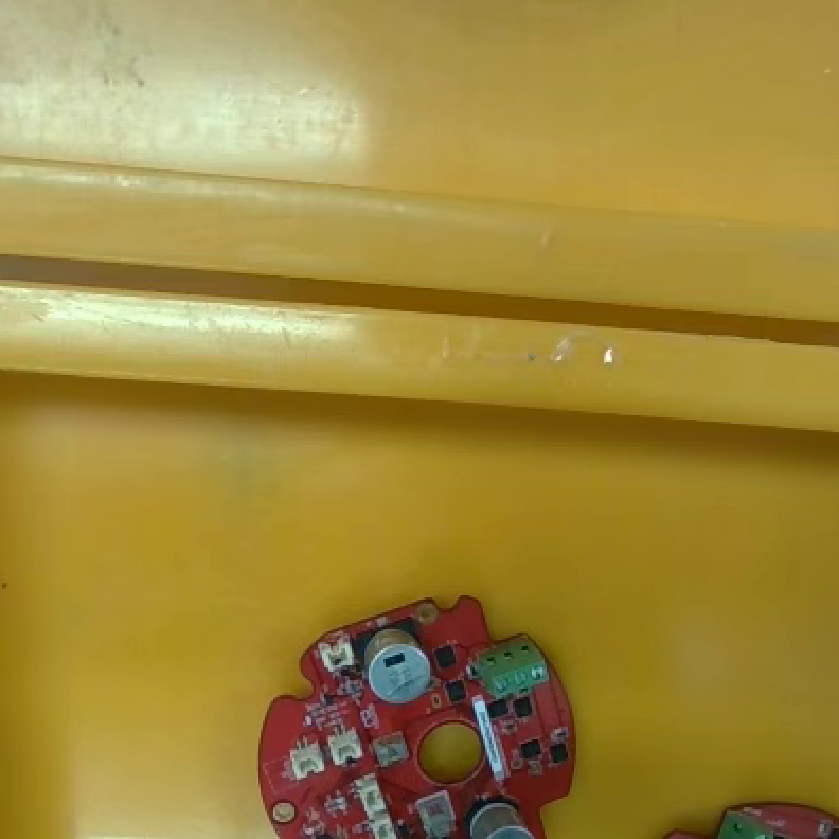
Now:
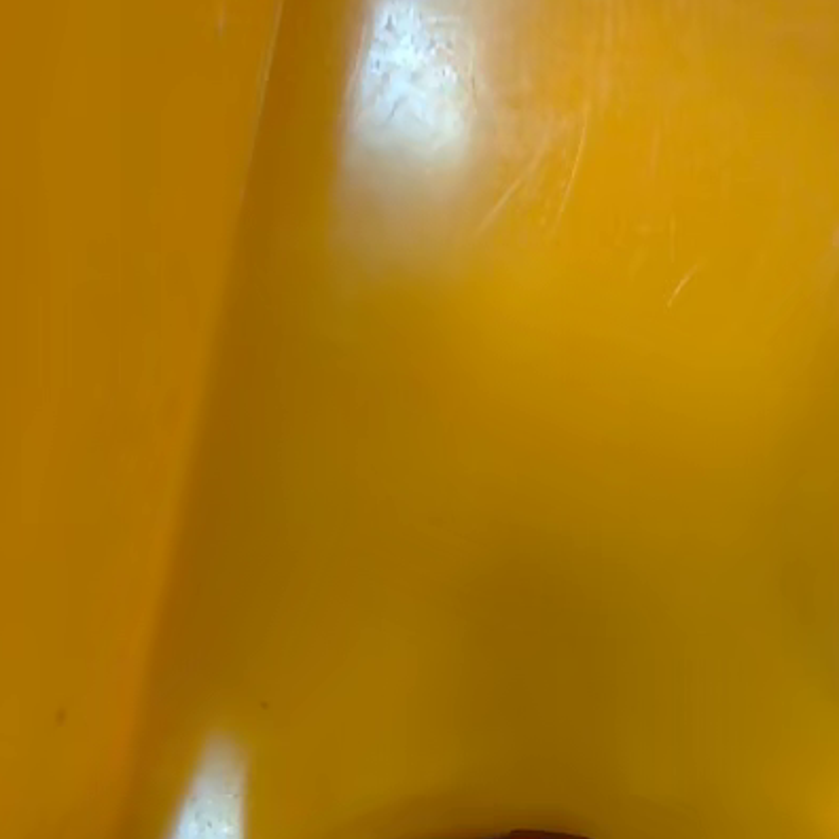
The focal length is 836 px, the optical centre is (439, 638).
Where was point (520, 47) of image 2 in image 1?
[54, 683]
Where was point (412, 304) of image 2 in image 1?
[48, 769]
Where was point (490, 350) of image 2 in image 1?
[84, 778]
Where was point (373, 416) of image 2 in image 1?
[49, 809]
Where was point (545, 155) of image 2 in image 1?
[77, 712]
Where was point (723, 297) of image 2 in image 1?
[165, 741]
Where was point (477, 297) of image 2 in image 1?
[72, 762]
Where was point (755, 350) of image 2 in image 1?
[186, 755]
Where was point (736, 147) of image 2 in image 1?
[146, 693]
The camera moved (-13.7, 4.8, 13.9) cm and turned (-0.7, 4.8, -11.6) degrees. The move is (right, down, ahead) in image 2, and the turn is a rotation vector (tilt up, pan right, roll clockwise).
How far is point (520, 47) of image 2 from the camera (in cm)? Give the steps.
Same point in image 1: (54, 683)
Lens distortion: too large to triangulate
Depth by eye ~ 8.7 cm
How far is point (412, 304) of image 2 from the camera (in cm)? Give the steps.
Same point in image 1: (48, 769)
Lens distortion: small
Corrected for the turn = (48, 769) rotated by (0.7, -4.8, 11.6) degrees = (-59, 672)
Parallax in x = -59 - 412 = -471 px
Pixels from centre = -59 - 439 = -498 px
Depth = (focal length * move right - pixels from centre * move ahead) / parallax = (836 * (-13.7) - (-498) * 13.9) / (-471) = (-11453.2 - (-6922.2)) / (-471) = -4531 / (-471) = 9.6 cm
